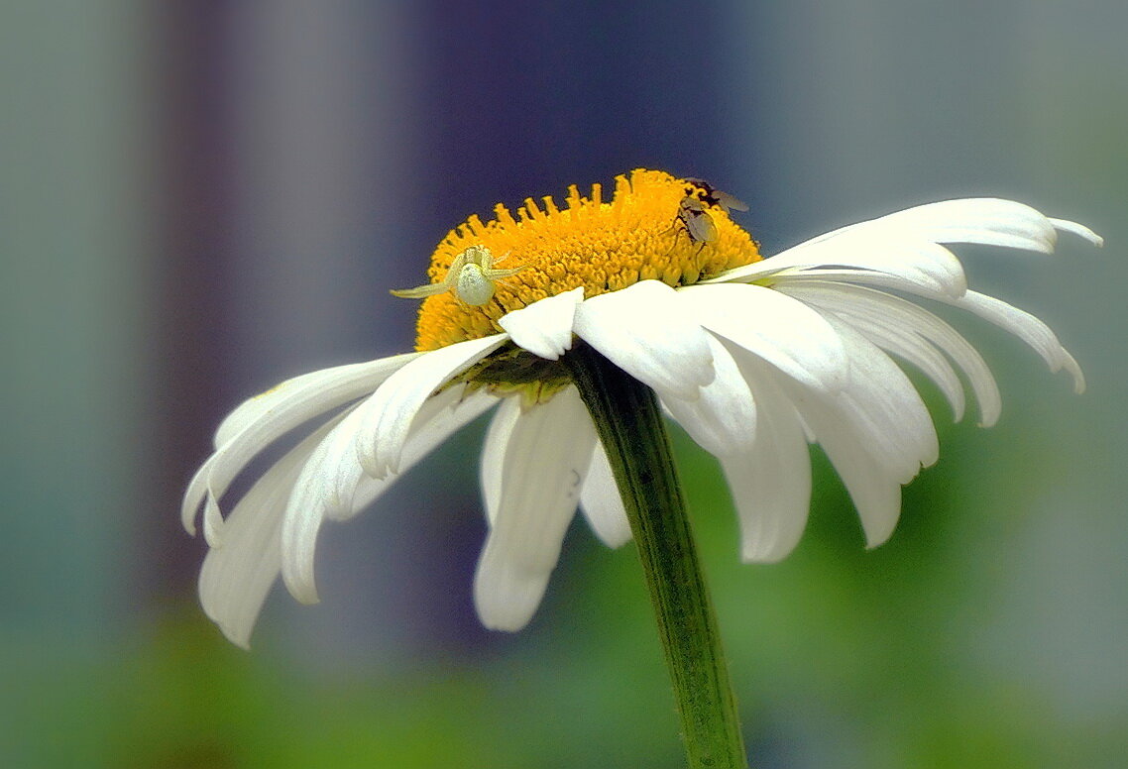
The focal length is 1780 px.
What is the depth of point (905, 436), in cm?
11.1
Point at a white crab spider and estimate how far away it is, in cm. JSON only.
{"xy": [465, 278], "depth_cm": 11.5}
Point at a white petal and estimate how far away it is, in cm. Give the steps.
Location: (964, 224)
Edges: (809, 240), (1053, 224)
Span in the image = sqrt((1053 - 809)**2 + (240 - 224)**2) = 245 px
Real span ~ 1.5 cm
Depth = focal length * real span / span in the image = 1780 * 1.5 / 245 = 10.9 cm
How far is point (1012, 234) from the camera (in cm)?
10.9
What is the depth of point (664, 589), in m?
0.11
